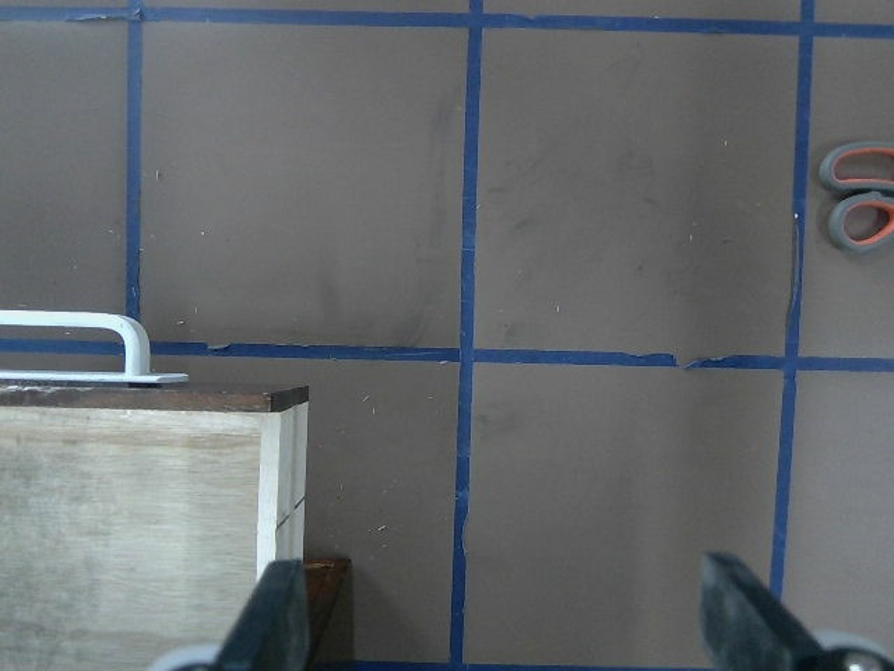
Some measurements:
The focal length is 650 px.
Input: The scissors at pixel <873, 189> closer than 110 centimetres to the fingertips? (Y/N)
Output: Y
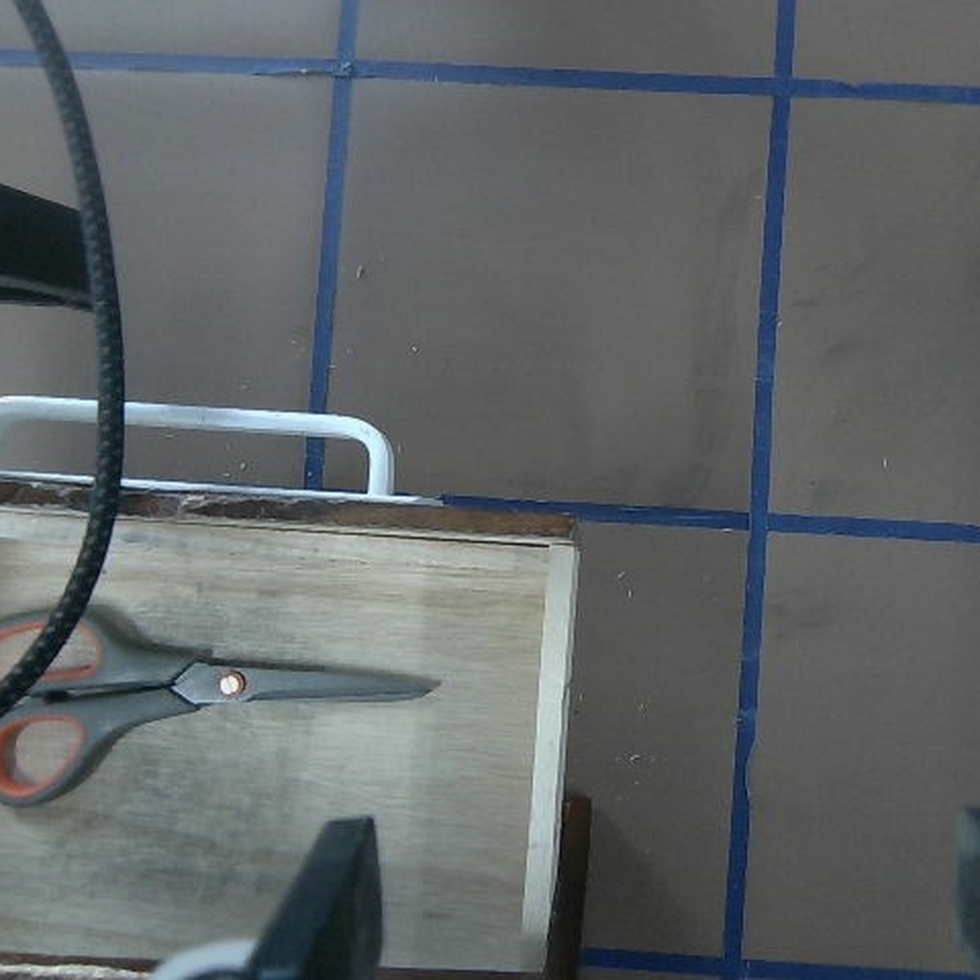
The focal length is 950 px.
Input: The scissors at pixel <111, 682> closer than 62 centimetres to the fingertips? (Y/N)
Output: Y
